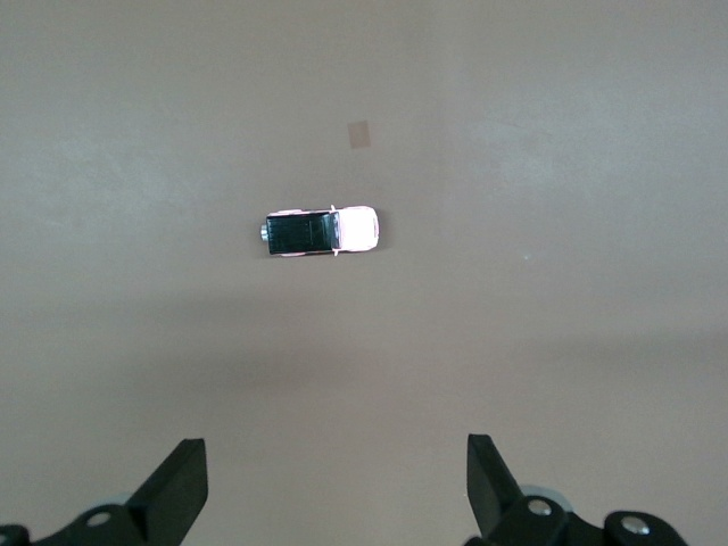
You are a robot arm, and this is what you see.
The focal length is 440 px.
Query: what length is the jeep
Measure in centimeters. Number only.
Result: 13.6
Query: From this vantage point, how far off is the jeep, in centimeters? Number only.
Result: 49.7
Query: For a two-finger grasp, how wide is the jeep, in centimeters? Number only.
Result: 4.8
